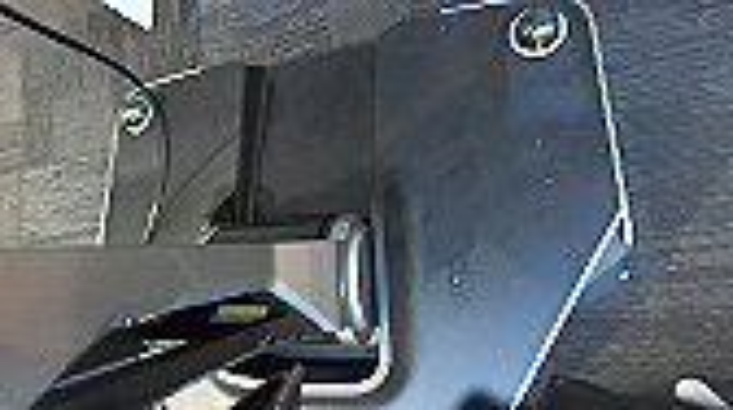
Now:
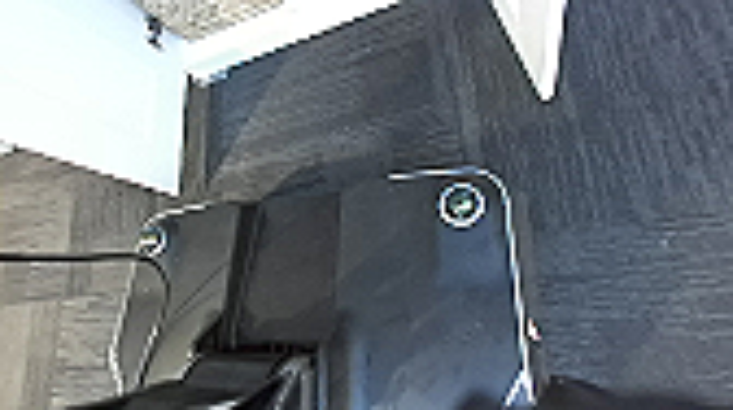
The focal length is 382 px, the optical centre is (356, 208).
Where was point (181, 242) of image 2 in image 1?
[172, 114]
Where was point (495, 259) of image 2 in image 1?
[581, 89]
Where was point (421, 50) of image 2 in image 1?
out of view
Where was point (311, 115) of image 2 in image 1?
out of view
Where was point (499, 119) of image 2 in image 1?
out of view
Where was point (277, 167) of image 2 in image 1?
[270, 50]
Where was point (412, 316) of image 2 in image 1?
[479, 165]
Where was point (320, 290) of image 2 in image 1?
[355, 154]
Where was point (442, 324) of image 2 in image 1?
[518, 170]
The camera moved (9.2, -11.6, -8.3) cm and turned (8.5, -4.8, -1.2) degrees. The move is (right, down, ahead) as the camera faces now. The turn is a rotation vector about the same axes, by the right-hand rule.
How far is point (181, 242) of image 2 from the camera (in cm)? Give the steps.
Same point in image 1: (172, 114)
Lens distortion: small
Corrected for the turn = (172, 114) rotated by (-8.5, 4.8, 1.2) degrees = (215, 171)
Parallax in y = 171 − 242 = -71 px
Pixels from centre = 171 − 208 = -37 px
Depth = (focal length × move down − pixels from centre × move ahead) ÷ parallax = (382 × (-11.6) − (-37) × (-8.3)) ÷ (-71) = (-4431.2 − 307.1) ÷ (-71) = -4738.3 ÷ (-71) = 66.7 cm
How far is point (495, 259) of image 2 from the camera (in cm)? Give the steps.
Same point in image 1: (581, 89)
Lens distortion: small
Corrected for the turn = (581, 89) rotated by (-8.5, 4.8, 1.2) degrees = (620, 149)
Parallax in x = 620 − 495 = 125 px
Pixels from centre = 620 − 356 = 264 px
Depth = (focal length × move right − pixels from centre × move ahead) ÷ parallax = (382 × 9.2 − 264 × (-8.3)) ÷ 125 = (3514.4 − (-2191.2)) ÷ 125 = 5705.6 ÷ 125 = 45.6 cm
